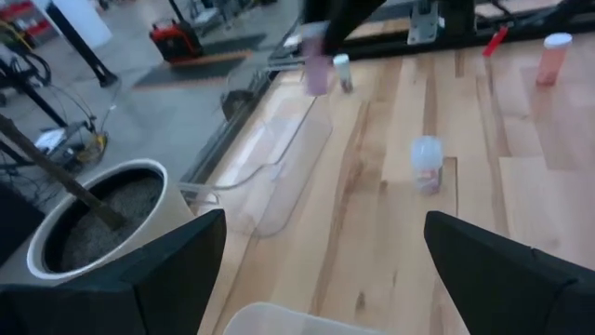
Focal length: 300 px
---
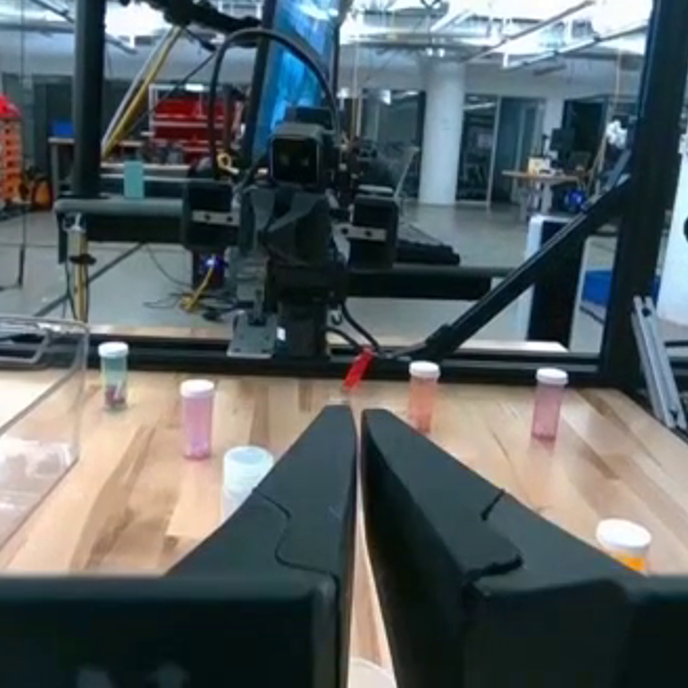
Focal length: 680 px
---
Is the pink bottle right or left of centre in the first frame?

Right

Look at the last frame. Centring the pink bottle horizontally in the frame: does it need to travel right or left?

Left

